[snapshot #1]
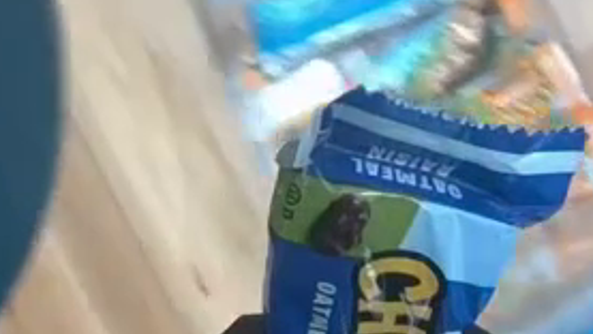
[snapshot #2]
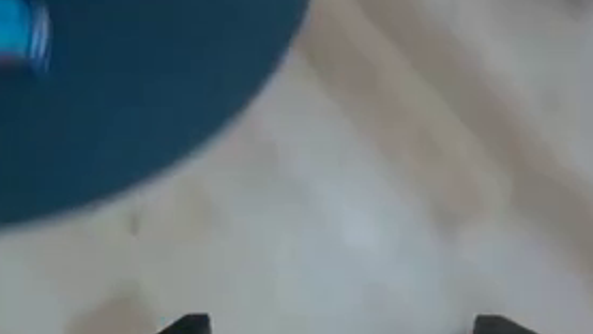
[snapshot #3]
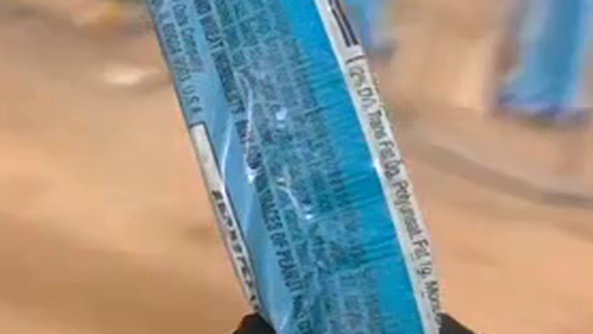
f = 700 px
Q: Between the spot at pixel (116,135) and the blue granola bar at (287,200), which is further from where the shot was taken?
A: spot at pixel (116,135)
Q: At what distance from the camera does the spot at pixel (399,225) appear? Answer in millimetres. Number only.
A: 94
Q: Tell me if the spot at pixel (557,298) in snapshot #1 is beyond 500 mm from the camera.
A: no
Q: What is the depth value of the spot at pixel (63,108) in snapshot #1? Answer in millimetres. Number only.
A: 324
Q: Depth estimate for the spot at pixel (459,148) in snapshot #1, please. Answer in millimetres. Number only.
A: 85
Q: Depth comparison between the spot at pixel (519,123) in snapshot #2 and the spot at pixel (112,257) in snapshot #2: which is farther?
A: spot at pixel (519,123) in snapshot #2
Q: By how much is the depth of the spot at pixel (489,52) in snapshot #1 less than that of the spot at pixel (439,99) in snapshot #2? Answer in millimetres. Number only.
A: 56
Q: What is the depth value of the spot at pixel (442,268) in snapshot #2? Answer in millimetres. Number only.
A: 343
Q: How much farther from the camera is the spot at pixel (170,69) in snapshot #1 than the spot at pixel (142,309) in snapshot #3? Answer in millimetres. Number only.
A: 45
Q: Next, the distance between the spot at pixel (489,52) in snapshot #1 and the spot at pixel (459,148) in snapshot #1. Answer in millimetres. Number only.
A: 254
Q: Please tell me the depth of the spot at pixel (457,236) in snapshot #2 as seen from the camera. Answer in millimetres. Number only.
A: 351
